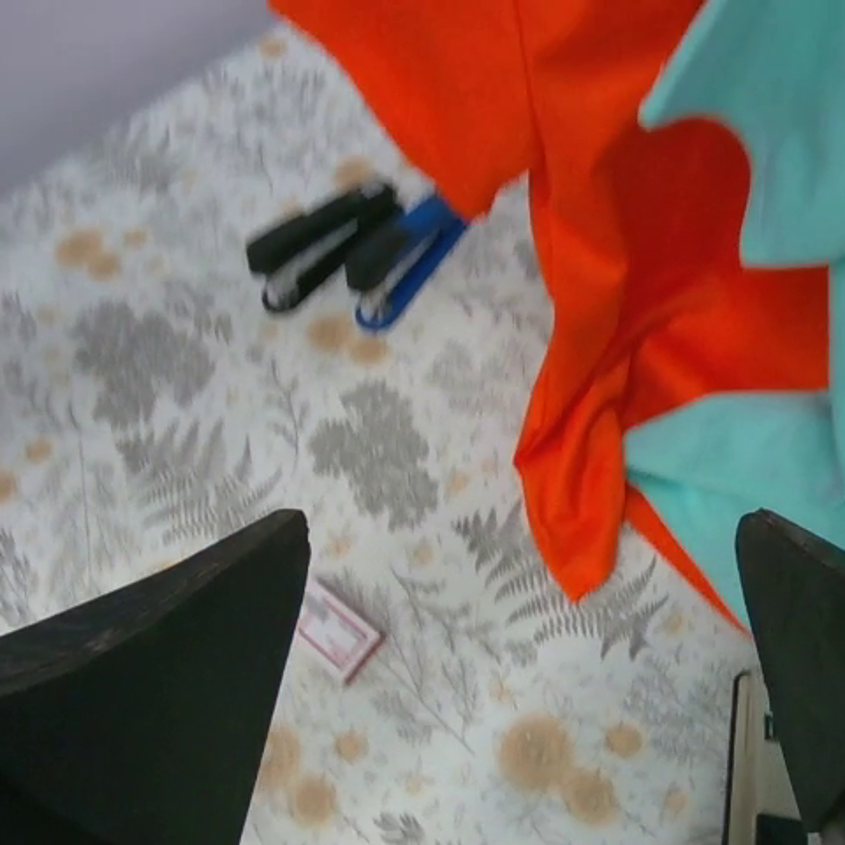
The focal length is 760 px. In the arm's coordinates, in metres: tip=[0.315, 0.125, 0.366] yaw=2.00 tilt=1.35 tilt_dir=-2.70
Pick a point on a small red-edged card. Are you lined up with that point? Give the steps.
Small red-edged card: at (340, 634)
Going straight down, the gripper lands at: (583, 728)
Offset right in the picture ≈ -0.158 m
Offset up in the picture ≈ 0.059 m
Picture right, in the arm's axes = (cos(yaw), sin(yaw)) = (cos(2.00), sin(2.00)) = (-0.416, 0.909)
Picture up, in the arm's axes = (-sin(yaw), cos(yaw)) = (-0.909, -0.416)
Move = offset right * picture right + offset up * picture up = -0.158 * (-0.416, 0.909) + 0.059 * (-0.909, -0.416) = (0.012, -0.168) m
Goal = tip + move = (0.315, 0.125) + (0.012, -0.168) = (0.327, -0.043) m
Distance to move = sqrt(0.012^2 + (-0.168)^2) = 0.168 m
Lined up (within 0.02 m)? 0.168 >= 0.02, so no
